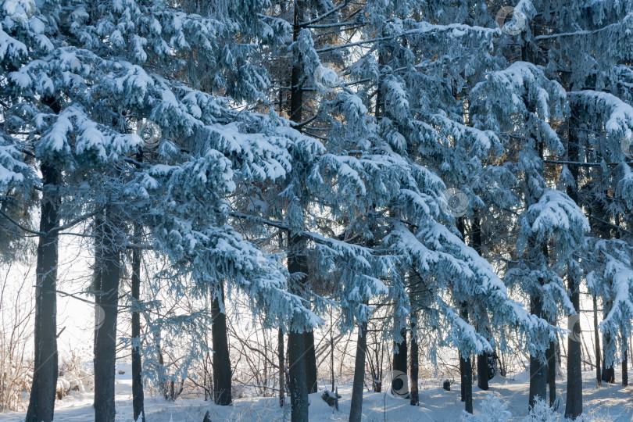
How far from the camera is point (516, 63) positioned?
11.8 metres

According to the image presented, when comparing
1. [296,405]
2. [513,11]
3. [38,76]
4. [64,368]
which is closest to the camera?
[38,76]

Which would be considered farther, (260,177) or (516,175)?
(516,175)

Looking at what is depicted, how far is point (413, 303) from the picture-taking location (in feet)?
33.8

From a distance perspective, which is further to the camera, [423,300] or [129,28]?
[423,300]

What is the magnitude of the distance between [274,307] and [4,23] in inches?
224

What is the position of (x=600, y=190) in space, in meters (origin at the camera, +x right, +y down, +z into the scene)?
(7.36, -0.54, 12.74)

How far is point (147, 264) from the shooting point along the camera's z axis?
8555mm

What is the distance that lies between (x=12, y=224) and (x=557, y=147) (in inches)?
457

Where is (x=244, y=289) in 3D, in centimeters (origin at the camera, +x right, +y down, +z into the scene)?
(-112, 123, 769)

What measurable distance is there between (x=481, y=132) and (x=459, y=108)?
8.12 ft

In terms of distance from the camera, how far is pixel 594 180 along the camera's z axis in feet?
43.3

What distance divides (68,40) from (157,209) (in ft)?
12.9

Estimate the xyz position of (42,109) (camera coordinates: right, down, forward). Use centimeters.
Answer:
(-433, -161, 778)

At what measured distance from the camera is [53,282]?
325 inches

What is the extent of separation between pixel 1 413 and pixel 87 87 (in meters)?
10.1

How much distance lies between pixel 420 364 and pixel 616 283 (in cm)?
939

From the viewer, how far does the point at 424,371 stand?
20922mm

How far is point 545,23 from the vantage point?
534 inches

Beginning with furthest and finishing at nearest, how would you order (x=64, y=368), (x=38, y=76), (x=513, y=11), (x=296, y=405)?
(x=64, y=368) > (x=513, y=11) > (x=296, y=405) > (x=38, y=76)

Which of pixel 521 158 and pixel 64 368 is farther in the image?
pixel 64 368

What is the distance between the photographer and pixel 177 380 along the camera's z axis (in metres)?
8.25

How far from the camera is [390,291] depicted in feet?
32.8
